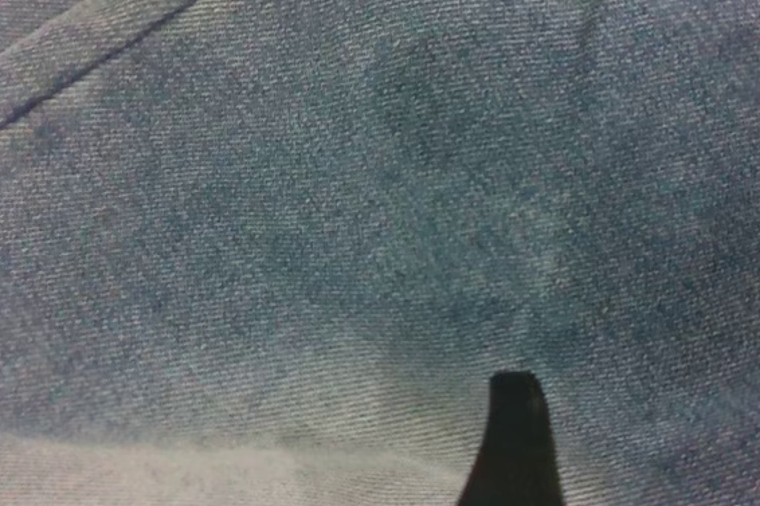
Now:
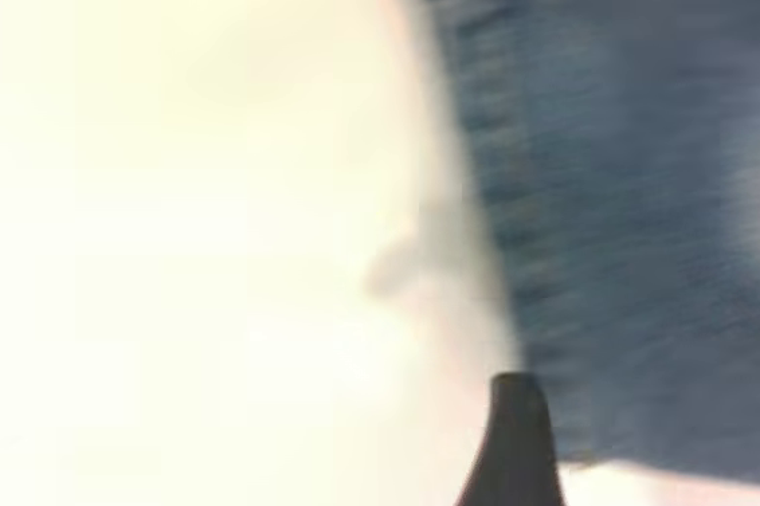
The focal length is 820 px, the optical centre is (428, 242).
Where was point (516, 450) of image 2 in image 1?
on the gripper
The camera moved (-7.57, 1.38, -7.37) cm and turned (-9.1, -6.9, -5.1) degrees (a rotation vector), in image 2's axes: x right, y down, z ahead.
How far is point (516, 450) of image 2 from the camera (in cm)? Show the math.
In image 1: it moves with the camera, so can't triangulate
Estimated depth ~ 10.2 cm
